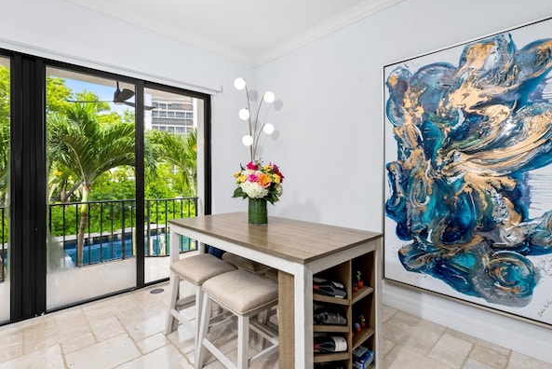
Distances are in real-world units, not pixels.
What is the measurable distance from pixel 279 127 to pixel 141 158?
156 centimetres

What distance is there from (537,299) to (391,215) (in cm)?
100

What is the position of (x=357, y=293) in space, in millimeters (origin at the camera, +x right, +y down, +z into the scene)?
(445, 586, 1503)

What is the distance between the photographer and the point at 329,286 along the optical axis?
1.44m

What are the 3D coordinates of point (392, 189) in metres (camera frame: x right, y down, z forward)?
(0.97, 0.04, 2.30)

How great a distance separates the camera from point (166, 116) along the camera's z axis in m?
3.15

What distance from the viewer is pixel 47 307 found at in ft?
7.77

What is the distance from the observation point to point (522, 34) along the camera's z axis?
1.67m

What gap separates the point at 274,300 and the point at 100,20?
2732mm

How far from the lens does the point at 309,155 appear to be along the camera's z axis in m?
3.03

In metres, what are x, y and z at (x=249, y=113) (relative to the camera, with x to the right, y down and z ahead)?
(-0.32, -0.86, 3.35)

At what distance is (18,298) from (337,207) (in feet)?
8.99

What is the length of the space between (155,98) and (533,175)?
329cm

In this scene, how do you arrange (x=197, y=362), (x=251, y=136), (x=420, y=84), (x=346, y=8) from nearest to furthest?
(x=197, y=362)
(x=420, y=84)
(x=346, y=8)
(x=251, y=136)

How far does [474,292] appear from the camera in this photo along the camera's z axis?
191 centimetres

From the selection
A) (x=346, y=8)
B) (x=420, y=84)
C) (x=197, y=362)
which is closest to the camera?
(x=197, y=362)

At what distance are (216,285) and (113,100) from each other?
2.15m

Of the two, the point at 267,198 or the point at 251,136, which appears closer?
the point at 267,198

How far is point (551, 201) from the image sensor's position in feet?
5.30

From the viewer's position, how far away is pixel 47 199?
2338mm

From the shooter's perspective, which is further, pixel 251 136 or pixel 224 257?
pixel 251 136

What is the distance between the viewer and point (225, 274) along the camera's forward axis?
5.52 feet

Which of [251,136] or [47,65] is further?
[251,136]
